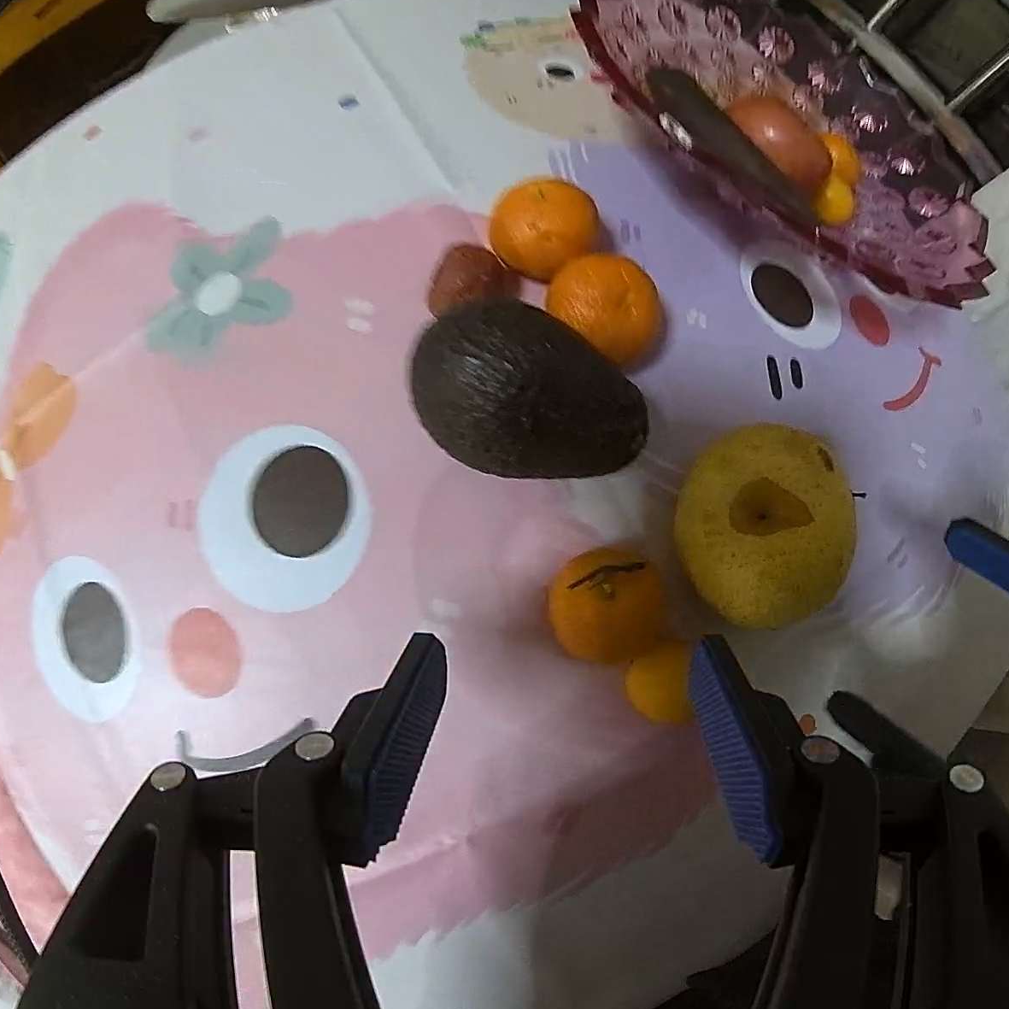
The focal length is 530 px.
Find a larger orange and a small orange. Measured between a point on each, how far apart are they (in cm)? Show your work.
Larger orange: pixel (605, 606), depth ≈ 16.0 cm
Small orange: pixel (660, 683), depth ≈ 16.9 cm
Gap in the image plane ≈ 3.5 cm
Depth gap = 16.9 - 16.0 = 0.9 cm
Straight-line distance = √(gap in the image plane² + depth gap²) = √(3.5² + 0.9²) = 3.6 cm
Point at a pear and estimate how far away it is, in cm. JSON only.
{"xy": [765, 523], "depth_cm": 16.0}
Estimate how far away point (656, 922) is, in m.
0.18
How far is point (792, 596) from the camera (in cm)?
15.4
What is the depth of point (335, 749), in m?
0.07
